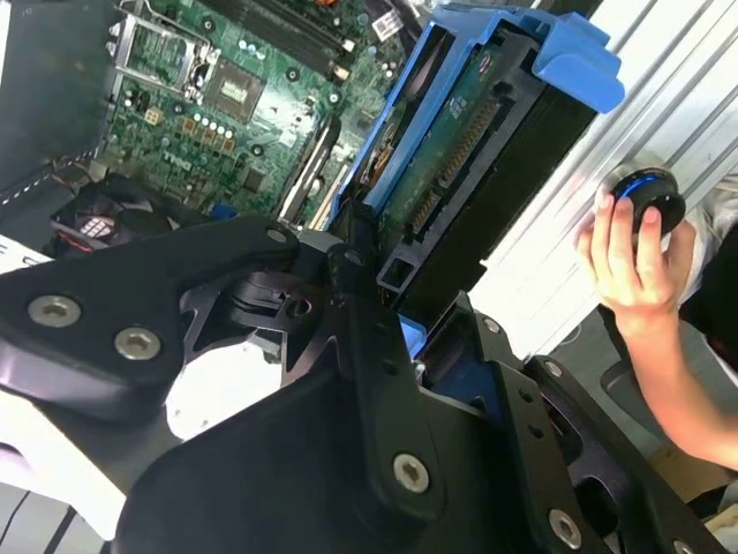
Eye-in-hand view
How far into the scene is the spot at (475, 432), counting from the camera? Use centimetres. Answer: 8.6
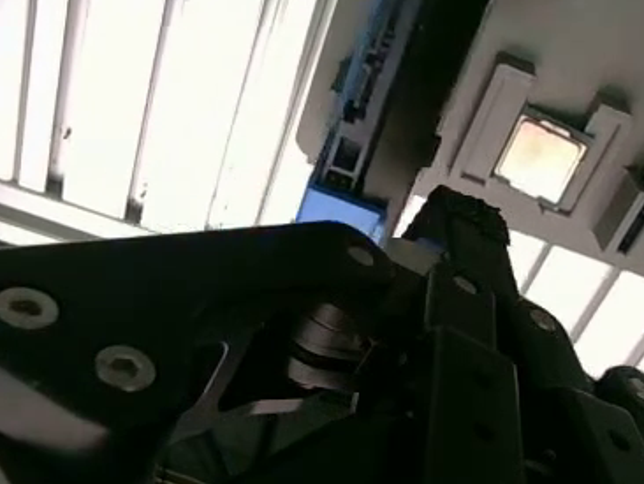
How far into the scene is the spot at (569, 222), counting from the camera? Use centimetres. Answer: 32.6
